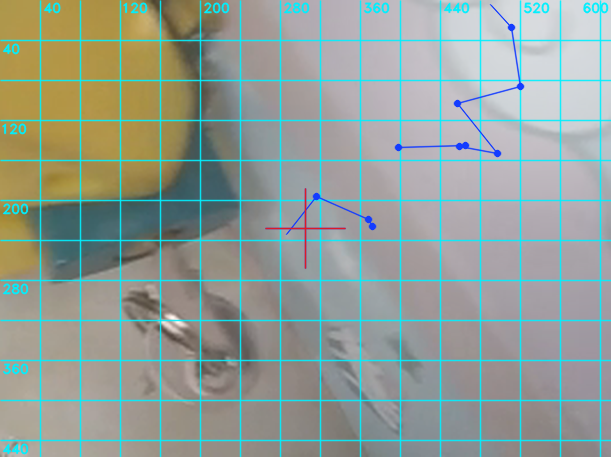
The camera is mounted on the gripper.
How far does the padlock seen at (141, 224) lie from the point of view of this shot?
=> Approx. 10.2 centimetres
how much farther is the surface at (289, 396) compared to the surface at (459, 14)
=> Approx. 7.7 centimetres
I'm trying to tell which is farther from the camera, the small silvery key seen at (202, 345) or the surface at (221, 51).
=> The small silvery key seen at (202, 345)
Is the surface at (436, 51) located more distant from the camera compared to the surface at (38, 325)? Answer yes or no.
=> No
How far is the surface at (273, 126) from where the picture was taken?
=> Approx. 9.7 centimetres
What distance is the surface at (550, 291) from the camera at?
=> Approx. 7.6 centimetres
